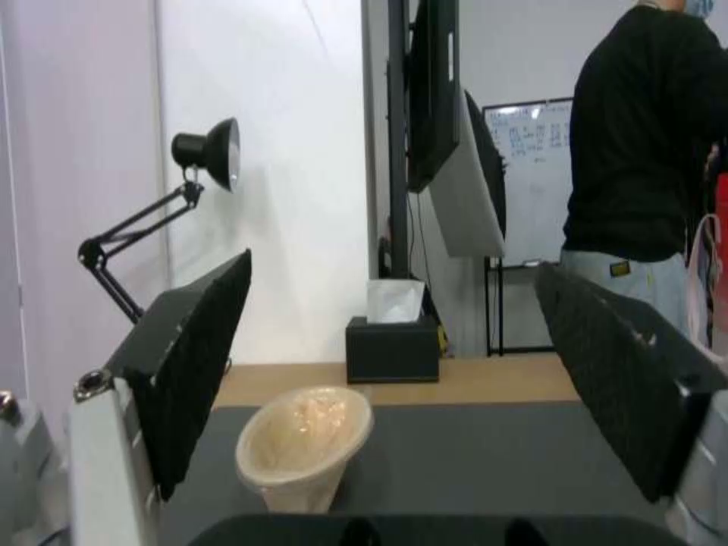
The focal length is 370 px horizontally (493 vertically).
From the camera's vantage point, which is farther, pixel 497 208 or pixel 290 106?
pixel 497 208

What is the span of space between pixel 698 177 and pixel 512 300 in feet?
6.103

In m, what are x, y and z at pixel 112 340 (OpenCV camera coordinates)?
(-0.668, 0.125, 0.984)

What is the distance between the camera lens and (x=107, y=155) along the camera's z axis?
3.139ft

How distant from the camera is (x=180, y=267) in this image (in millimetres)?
981

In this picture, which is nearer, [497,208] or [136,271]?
[136,271]

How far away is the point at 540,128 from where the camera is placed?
105.58 inches

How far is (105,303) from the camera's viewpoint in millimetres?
978

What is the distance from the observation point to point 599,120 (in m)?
1.130

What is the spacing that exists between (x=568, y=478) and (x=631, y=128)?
3.200ft

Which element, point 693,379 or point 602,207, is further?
point 602,207

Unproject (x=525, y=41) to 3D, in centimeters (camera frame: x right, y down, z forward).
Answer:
(123.9, -135.6, 279.4)

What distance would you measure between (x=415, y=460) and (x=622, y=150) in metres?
1.029

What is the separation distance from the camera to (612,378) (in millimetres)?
93

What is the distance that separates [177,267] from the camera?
981 millimetres

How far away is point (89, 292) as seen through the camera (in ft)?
3.213

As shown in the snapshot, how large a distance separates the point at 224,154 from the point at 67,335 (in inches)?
24.66

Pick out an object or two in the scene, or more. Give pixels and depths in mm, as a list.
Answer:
- beige bowl (304,448): 504 mm
